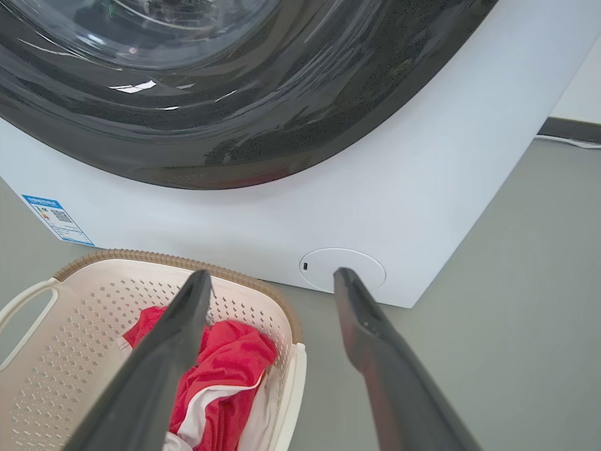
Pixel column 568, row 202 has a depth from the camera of 65 cm.
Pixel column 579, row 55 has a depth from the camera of 20 cm.
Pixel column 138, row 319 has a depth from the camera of 42 cm.
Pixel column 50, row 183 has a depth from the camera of 41 cm.
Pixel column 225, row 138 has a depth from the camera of 27 cm.
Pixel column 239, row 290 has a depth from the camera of 35 cm.
